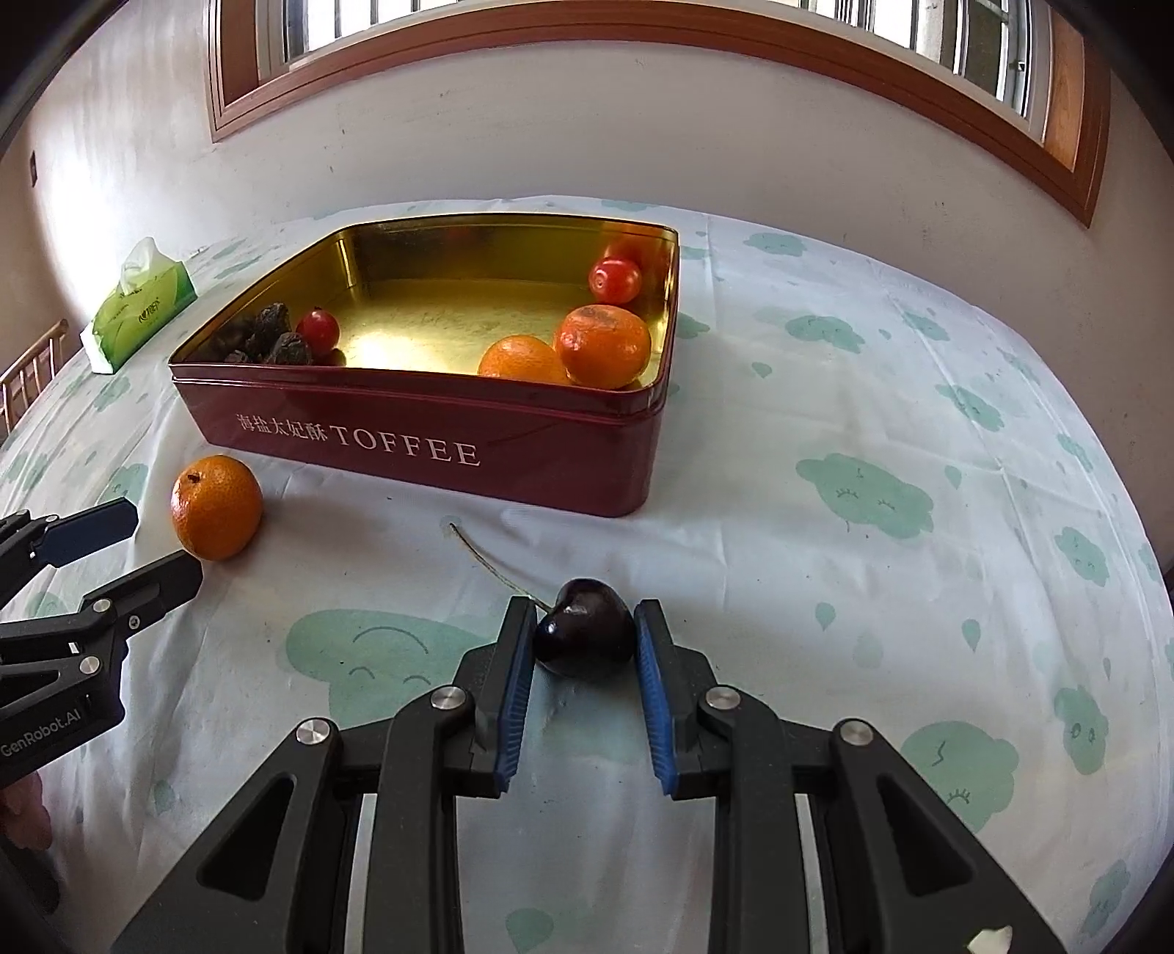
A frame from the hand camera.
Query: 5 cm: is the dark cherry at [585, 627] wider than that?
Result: No
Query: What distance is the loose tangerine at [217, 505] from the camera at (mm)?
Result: 126 mm
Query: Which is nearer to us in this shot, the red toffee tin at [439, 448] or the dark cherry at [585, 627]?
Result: The dark cherry
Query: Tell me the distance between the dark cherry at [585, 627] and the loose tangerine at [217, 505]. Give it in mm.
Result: 139 mm
